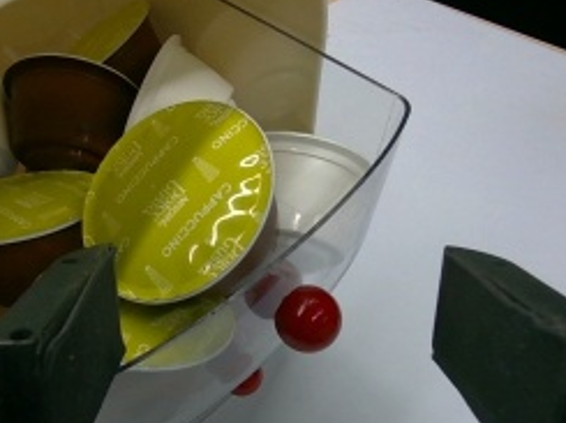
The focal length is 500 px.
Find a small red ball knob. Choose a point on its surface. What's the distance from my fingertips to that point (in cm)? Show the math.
Where the fingertips would meet: pixel (280, 276), depth ≈ 11.4 cm
Small red ball knob: pixel (308, 317), depth ≈ 13.5 cm
Ahead = object depth - fingertip depth = 13.5 - 11.4 = 2.1 cm
Right of the fingertips ≈ 0.9 cm
Down from the fingertips ≈ 1.3 cm
Straight-line distance = √(ahead² + right² + down²) = √(2.1² + 0.9² + 1.3²) = 2.6 cm
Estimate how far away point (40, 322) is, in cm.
6.9
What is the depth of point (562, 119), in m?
0.38
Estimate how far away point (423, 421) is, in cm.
24.2
